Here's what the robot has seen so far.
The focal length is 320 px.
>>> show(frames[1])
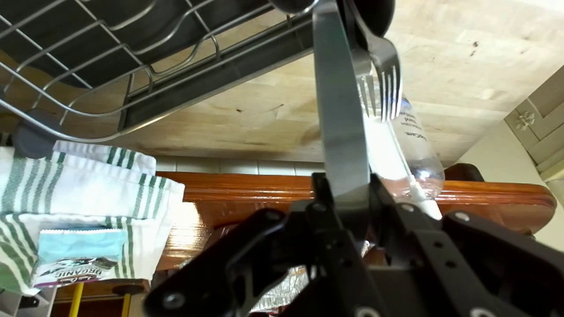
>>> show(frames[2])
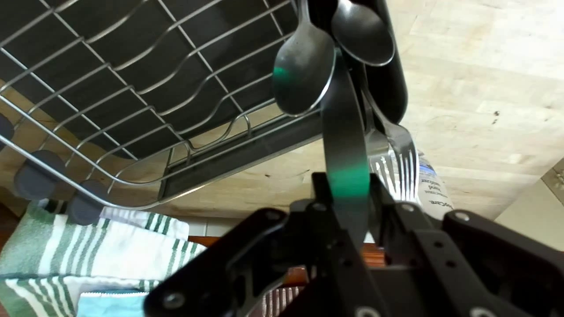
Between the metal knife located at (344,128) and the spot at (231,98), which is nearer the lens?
The metal knife located at (344,128), by the look of it.
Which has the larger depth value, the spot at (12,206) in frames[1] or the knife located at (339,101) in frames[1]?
The spot at (12,206) in frames[1] sits farther back.
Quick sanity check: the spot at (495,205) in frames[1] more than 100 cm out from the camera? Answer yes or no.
no
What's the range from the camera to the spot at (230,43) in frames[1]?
Around 36.6 cm.
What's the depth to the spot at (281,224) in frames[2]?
It's about 11.6 cm away.
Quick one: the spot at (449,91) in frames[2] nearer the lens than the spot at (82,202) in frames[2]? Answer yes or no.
no
